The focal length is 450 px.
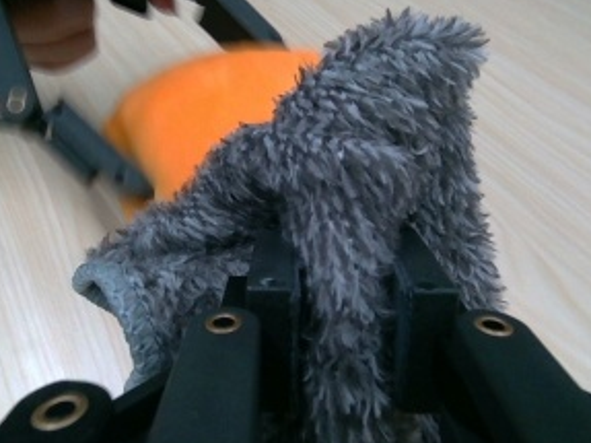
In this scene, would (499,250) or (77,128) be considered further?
(499,250)

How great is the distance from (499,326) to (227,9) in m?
0.14

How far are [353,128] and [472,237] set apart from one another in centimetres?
3.6

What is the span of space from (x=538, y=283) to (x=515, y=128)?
0.402ft

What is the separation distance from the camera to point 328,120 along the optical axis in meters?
0.08

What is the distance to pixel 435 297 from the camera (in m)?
0.07

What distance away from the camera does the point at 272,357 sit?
2.87 inches

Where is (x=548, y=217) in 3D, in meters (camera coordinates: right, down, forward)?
(0.144, -0.002, 0.256)

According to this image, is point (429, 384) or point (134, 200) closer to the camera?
point (429, 384)

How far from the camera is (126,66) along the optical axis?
318 millimetres

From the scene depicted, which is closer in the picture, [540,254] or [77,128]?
[77,128]

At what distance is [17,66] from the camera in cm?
12.7

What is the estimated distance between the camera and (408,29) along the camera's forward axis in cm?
8.3

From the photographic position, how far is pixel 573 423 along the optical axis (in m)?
0.05

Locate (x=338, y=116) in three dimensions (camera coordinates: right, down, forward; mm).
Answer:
(8, -19, 82)

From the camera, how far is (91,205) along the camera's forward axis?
240 millimetres

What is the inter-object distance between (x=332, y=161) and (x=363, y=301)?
25 millimetres

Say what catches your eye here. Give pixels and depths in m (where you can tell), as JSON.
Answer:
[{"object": "ball", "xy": [204, 95]}, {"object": "cloth", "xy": [367, 157], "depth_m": 0.078}]
